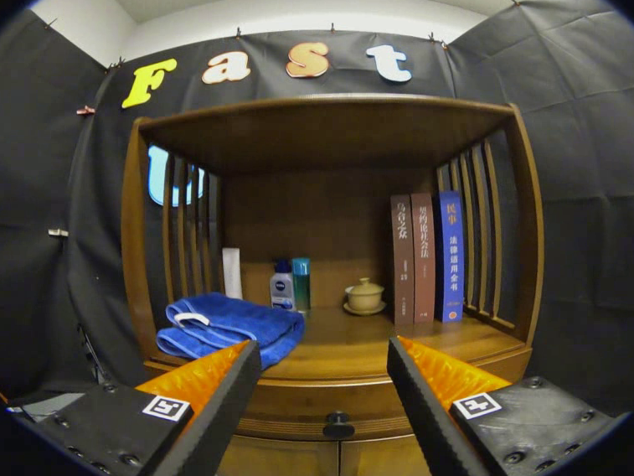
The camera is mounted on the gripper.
depth from camera for pixel (381, 370)
Roughly is fine.
It's 30 cm away.
Which one's further back, the counter seen at (361, 343) or pixel (140, 157)?
It would be the counter seen at (361, 343).
Given 20 cm, is the blue towel seen at (228, 326) nearer the camera than that?
No
So how far away from us is the wooden cabinet seen at (331, 250) in this picture? Roughly is fine.
62 cm.
What depth would a depth sensor at the camera report for pixel (368, 427)? Roughly is fine.
About 27 cm.
Out of pixel (122, 116) and the drawer seen at (320, 411), which one is the farther away?
It would be pixel (122, 116).
what depth is pixel (476, 188) at
Roughly is fine.
I'd estimate 42 cm.
